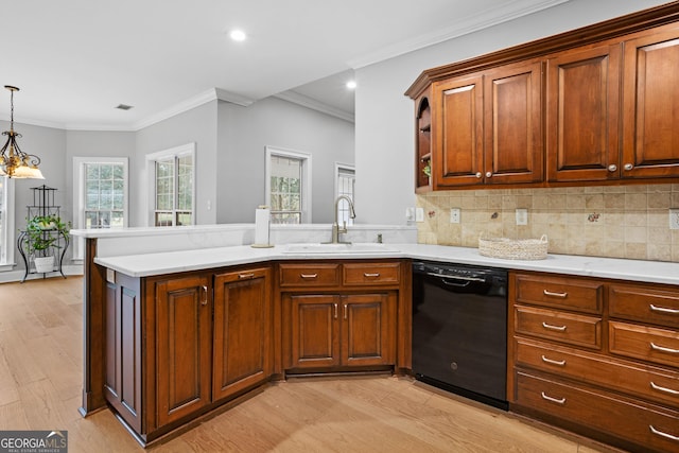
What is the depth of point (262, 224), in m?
2.86
